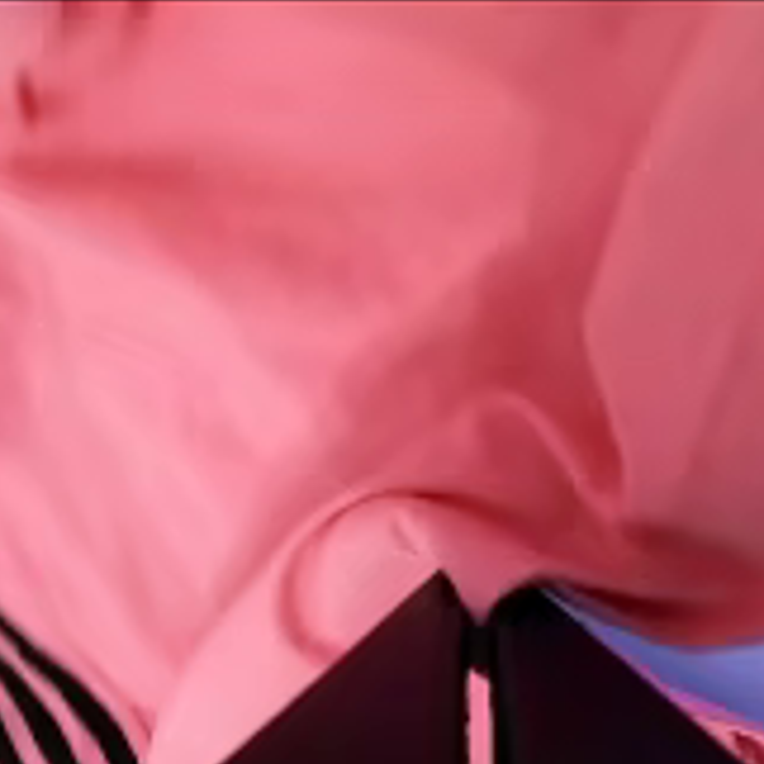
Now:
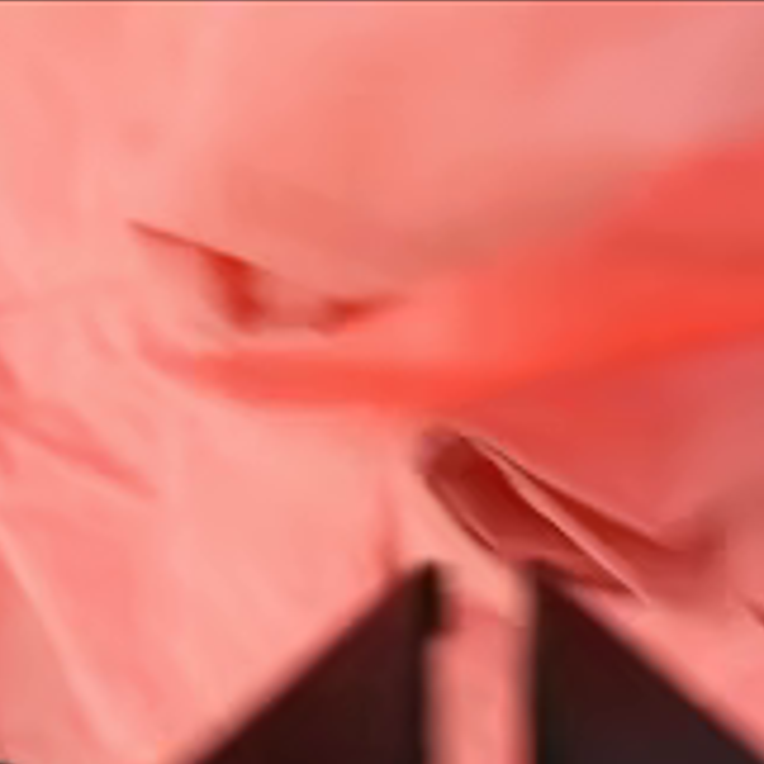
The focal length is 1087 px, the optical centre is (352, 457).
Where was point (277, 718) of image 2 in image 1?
on the gripper
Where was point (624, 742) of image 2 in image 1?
on the gripper
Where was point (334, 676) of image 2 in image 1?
on the gripper
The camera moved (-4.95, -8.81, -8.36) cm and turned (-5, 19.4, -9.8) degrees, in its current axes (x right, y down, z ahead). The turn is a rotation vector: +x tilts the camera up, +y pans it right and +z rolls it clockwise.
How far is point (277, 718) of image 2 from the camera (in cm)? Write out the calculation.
In image 1: it moves with the camera, so can't triangulate
Estimated depth ≈ 11.4 cm
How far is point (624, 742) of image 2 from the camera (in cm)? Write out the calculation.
In image 1: it moves with the camera, so can't triangulate
Estimated depth ≈ 10.9 cm
